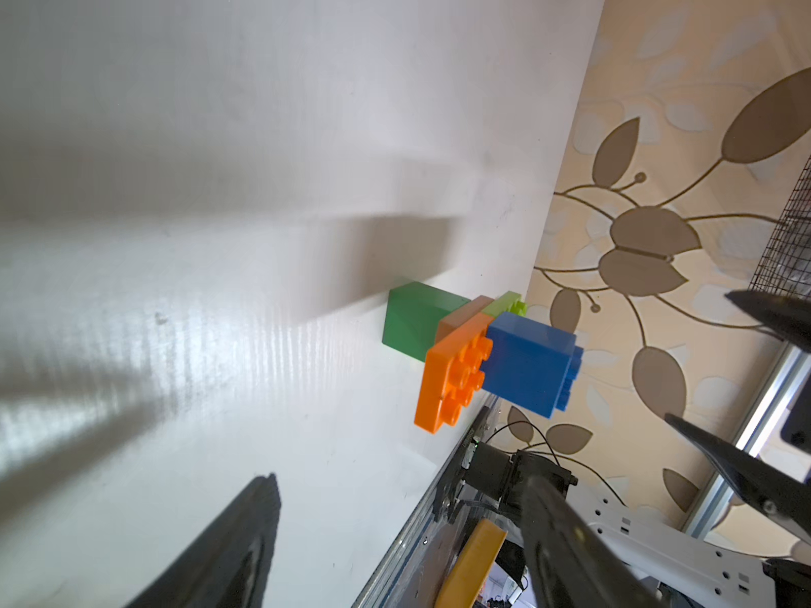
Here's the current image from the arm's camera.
Input: Which way is the assembly at (484, 357), left or right of the gripper jaws?
Output: right
Input: fingertips to the assembly at (484, 357), forward component along the tool axis only (inches)? Number only.
Output: 2.6
